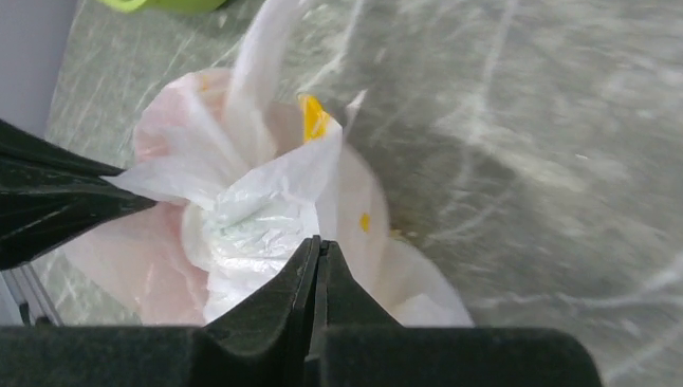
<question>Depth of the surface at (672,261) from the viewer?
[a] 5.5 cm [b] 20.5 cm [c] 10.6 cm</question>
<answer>[b]</answer>
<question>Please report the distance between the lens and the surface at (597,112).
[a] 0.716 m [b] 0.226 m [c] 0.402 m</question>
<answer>[b]</answer>
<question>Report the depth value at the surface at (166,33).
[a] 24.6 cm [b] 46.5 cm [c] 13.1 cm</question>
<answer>[b]</answer>
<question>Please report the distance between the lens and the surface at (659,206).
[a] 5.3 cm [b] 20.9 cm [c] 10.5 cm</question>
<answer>[b]</answer>
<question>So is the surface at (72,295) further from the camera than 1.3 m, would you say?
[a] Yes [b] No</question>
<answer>[b]</answer>
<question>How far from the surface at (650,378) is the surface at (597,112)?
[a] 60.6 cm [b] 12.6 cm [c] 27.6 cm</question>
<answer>[b]</answer>
